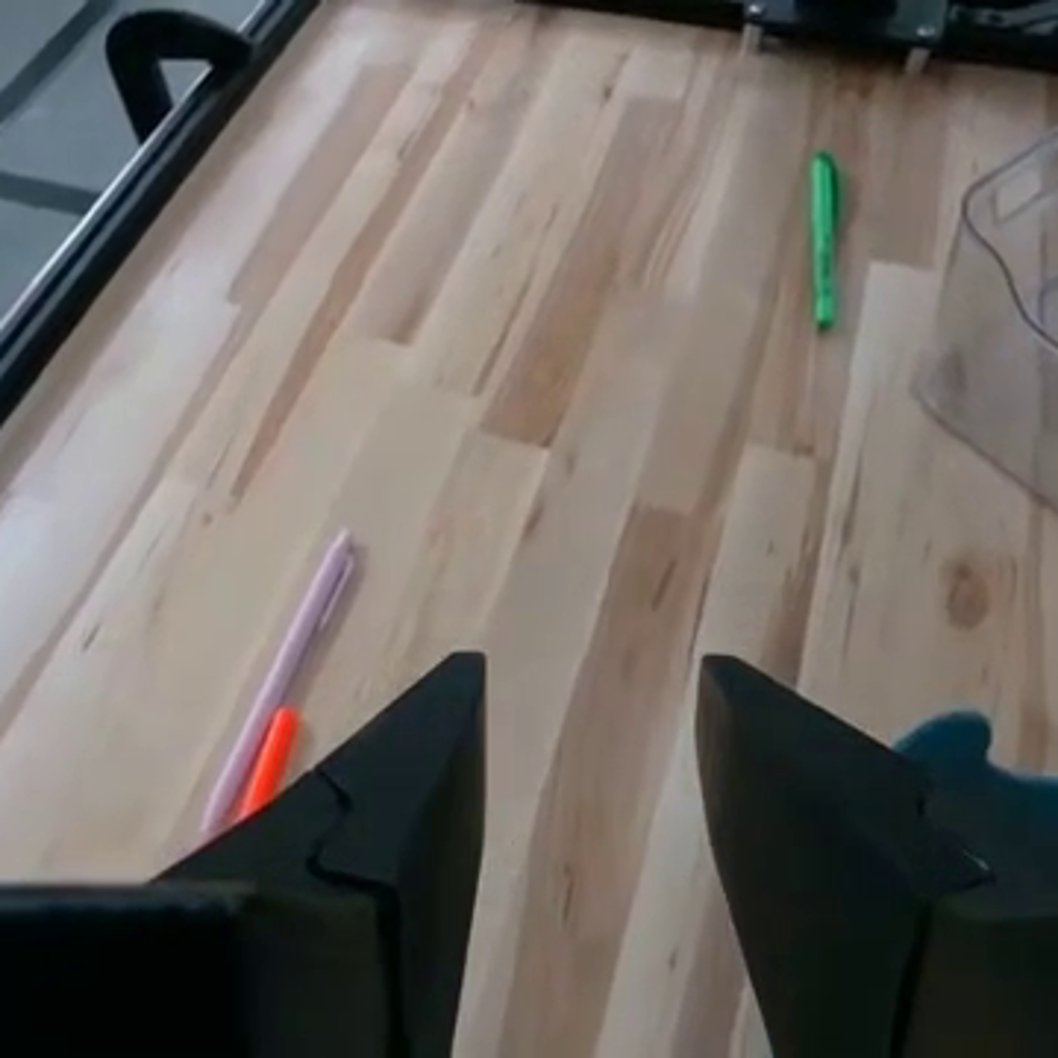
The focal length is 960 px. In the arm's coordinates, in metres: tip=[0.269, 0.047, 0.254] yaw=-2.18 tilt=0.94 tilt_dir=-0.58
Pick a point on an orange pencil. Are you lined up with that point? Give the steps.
Orange pencil: at (283, 730)
Where the gripper would land, going straight down: (589, 1015)
Gap right in the picture: about -0.118 m
Gap up in the picture: about 0.104 m
Picture right, in the arm's axes = (cos(yaw), sin(yaw)) = (cos(-2.18), sin(-2.18)) = (-0.572, -0.820)
Picture up, in the arm's axes = (-sin(yaw), cos(yaw)) = (0.820, -0.572)
Move = gap right * picture right + gap up * picture up = -0.118 * (-0.572, -0.820) + 0.104 * (0.820, -0.572) = (0.153, 0.037) m
New position = tip + move = (0.269, 0.047) + (0.153, 0.037) = (0.422, 0.084) m
Length of the move = sqrt(0.153^2 + 0.037^2) = 0.157 m
Lined up (within 0.02 m)? 0.157 >= 0.02, so no
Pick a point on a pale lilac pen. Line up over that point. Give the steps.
Pale lilac pen: at (342, 556)
Where the gripper would land, going straight down: (589, 1015)
Gap right in the picture: about -0.103 m
Gap up in the picture: about 0.190 m
Picture right, in the arm's axes = (cos(yaw), sin(yaw)) = (cos(-2.18), sin(-2.18)) = (-0.572, -0.820)
Picture up, in the arm's axes = (-sin(yaw), cos(yaw)) = (0.820, -0.572)
Move = gap right * picture right + gap up * picture up = -0.103 * (-0.572, -0.820) + 0.190 * (0.820, -0.572) = (0.215, -0.024) m
New position = tip + move = (0.269, 0.047) + (0.215, -0.024) = (0.484, 0.023) m
Length of the move = sqrt(0.215^2 + (-0.024)^2) = 0.216 m
Already lined up (within 0.02 m)? 0.216 >= 0.02, so no
